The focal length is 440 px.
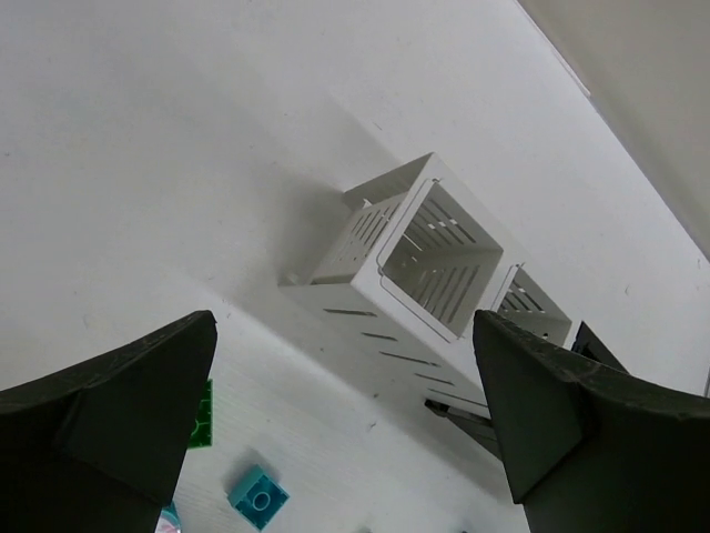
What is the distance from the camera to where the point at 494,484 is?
46.3 centimetres

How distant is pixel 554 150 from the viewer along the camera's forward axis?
21.52 inches

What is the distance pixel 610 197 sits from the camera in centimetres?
60.3

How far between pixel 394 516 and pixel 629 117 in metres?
0.61

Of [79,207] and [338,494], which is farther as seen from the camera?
[338,494]

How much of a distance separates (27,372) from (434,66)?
0.45m

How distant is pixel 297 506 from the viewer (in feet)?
1.17

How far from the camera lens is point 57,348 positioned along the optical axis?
0.28m

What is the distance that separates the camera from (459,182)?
0.29 meters

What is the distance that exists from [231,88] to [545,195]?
384 millimetres

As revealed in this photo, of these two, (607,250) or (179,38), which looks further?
(607,250)

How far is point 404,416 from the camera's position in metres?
0.41

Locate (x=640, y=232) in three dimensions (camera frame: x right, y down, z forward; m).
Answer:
(0.417, -0.059, 0.634)

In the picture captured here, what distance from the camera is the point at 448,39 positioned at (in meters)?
0.47

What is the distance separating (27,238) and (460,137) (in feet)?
1.30

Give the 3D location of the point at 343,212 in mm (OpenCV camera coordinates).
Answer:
(-13, -54, 393)

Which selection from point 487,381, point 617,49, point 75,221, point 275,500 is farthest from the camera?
point 617,49

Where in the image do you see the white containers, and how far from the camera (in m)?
[427, 250], 0.370 m
